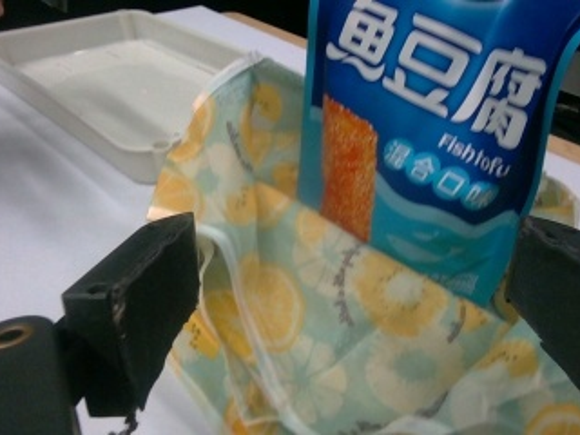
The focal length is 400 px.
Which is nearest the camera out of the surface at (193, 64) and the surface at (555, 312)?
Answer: The nearer one is the surface at (555, 312).
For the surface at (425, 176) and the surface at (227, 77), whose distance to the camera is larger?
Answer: It would be the surface at (227, 77).
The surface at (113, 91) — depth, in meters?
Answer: That's 0.452 m.
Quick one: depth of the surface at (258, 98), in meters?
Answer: I'd say 0.251 m.
